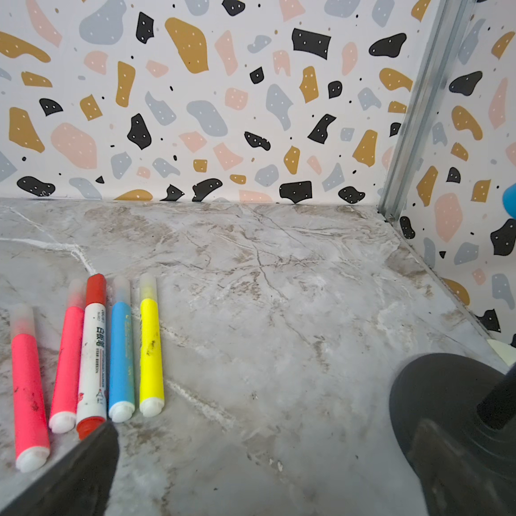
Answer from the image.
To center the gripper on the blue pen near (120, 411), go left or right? left
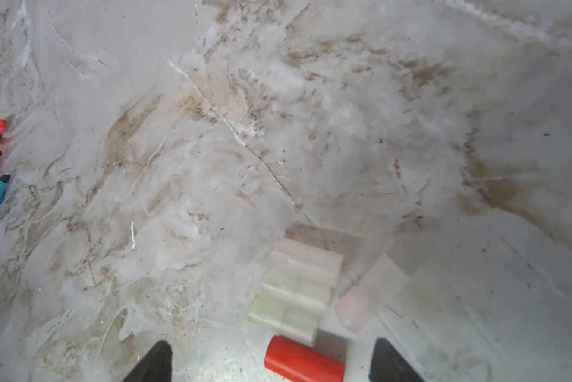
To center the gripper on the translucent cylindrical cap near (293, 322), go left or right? right
